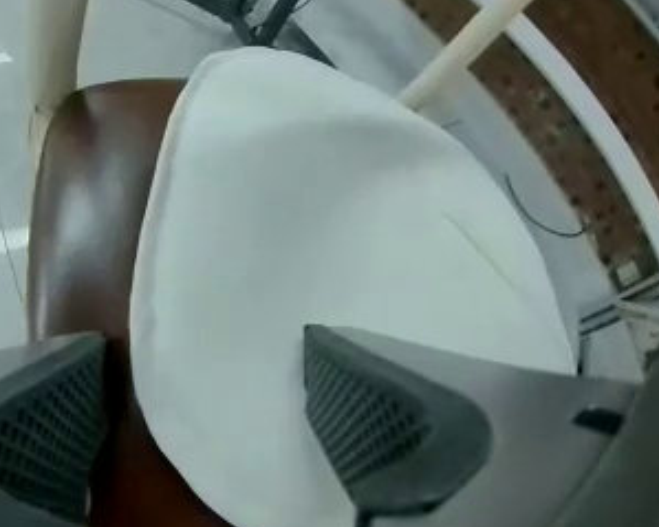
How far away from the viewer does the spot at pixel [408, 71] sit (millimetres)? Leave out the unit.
1247

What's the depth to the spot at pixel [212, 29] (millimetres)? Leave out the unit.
859

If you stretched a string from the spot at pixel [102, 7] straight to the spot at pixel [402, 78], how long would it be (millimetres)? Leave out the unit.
1070

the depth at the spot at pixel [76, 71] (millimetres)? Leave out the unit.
109

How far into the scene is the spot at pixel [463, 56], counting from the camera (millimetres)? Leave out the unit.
294

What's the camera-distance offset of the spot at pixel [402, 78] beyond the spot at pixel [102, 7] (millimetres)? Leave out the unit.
561

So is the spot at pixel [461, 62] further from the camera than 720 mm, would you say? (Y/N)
N.

